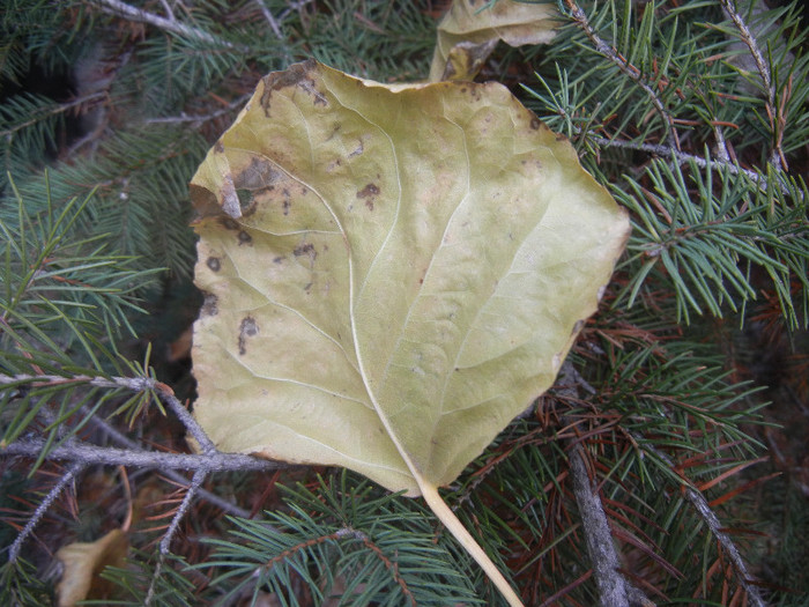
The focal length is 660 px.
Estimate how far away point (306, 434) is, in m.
0.151
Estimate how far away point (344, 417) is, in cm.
15.4
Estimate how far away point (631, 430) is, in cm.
15.8
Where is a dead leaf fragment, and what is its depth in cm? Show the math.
Pixel: (390, 273)
Edges: (199, 419), (563, 138)
Span in pixels = √((563 − 199)² + (419 − 138)²) = 460 px
Physical span ≈ 10.3 cm
Distance from the camera = focal length × physical span / span in pixels = 660 × 10.3 / 460 = 14.8 cm
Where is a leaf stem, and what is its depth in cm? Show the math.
Pixel: (468, 542)
Edges: (420, 481), (520, 606)
Span in pixels = √((520 − 420)² + (606 − 481)²) = 160 px
Physical span ≈ 3.5 cm
Distance from the camera = focal length × physical span / span in pixels = 660 × 3.5 / 160 = 14.4 cm
